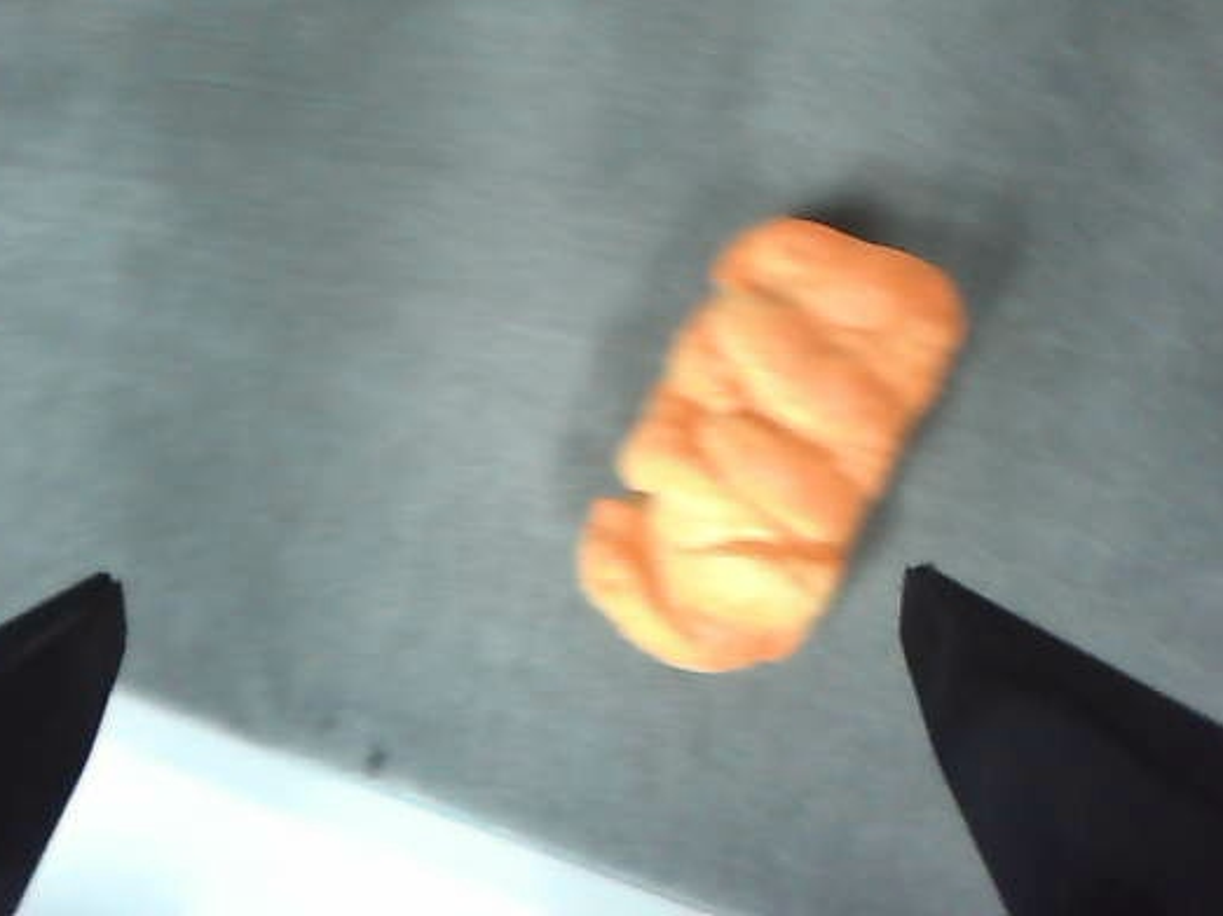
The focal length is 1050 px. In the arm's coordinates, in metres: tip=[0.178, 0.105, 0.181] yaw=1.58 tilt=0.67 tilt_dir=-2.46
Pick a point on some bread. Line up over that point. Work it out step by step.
Bread: pixel (774, 443)
Spot straight below the gripper: (751, 556)
Error right in the picture ≈ 0.005 m
Error up in the picture ≈ 0.025 m
Picture right, in the arm's axes = (cos(yaw), sin(yaw)) = (cos(1.58), sin(1.58)) = (-0.009, 1.000)
Picture up, in the arm's axes = (-sin(yaw), cos(yaw)) = (-1.000, -0.009)
Move = error right × picture right + error up × picture up = 0.005 × (-0.009, 1.000) + 0.025 × (-1.000, -0.009) = (-0.025, 0.005) m
New position = tip + move = (0.178, 0.105) + (-0.025, 0.005) = (0.153, 0.110) m
Distance to move = √((-0.025)² + 0.005²) = 0.025 m
Lined up to begin with (within 0.02 m)? 0.025 ≥ 0.02, so no
